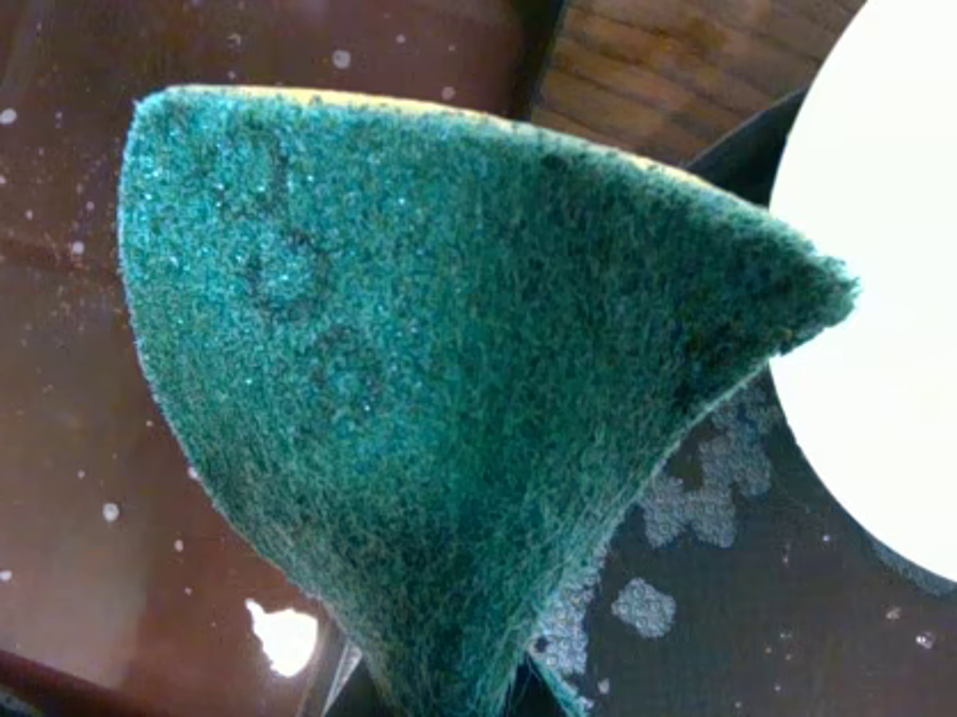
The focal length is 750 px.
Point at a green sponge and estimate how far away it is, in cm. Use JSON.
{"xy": [456, 301], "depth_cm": 6.4}
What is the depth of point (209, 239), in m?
0.068
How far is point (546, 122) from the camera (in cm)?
21.9
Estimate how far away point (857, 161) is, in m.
0.188
